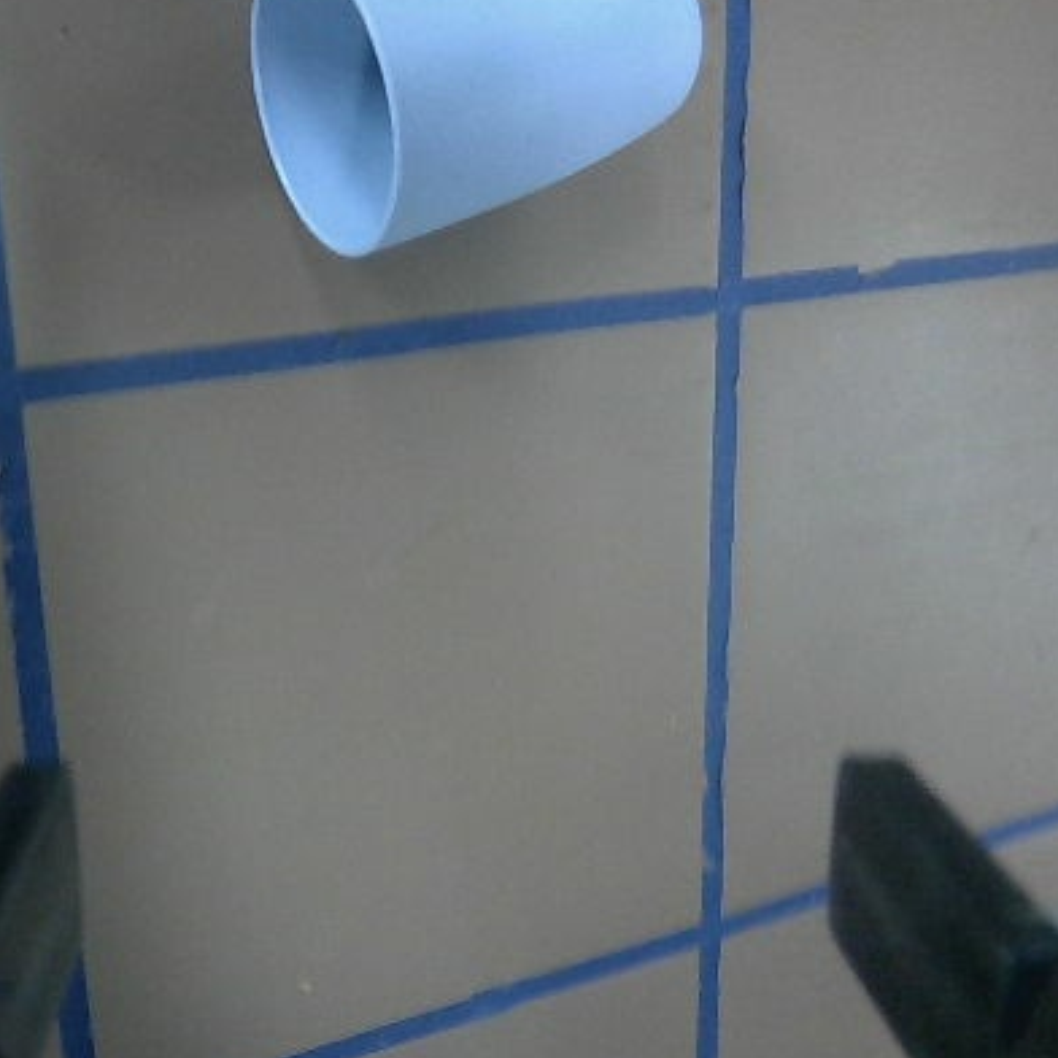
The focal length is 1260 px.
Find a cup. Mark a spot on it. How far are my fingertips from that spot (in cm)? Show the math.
Where the fingertips would meet: pixel (453, 780), depth ~ 15.9 cm
Cup: pixel (443, 71), depth ~ 29.6 cm
Ahead = object depth - fingertip depth = 29.6 - 15.9 = 13.7 cm
Right of the fingertips ~ 0.8 cm
Down from the fingertips ~ -13.3 cm
Distance = sqrt(ahead**2 + right**2 + down**2) = sqrt(13.7**2 + 0.8**2 + (-13.3)**2) = 19.1 cm
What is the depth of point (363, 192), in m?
0.346
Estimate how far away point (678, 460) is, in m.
0.433
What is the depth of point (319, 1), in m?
0.328
